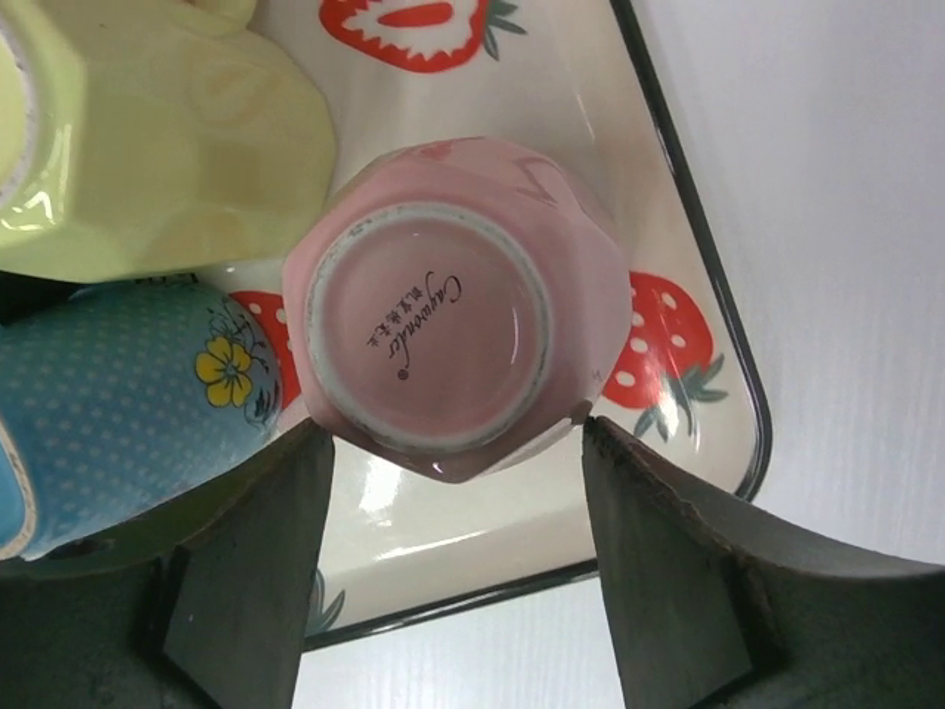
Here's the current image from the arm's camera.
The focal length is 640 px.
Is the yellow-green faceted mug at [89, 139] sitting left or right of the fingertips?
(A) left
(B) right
A
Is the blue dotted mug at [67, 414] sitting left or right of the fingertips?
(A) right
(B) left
B
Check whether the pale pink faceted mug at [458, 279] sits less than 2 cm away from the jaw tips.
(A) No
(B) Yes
A
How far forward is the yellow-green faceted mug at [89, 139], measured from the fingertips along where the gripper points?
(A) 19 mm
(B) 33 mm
B
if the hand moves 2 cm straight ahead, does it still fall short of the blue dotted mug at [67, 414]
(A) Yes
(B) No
B
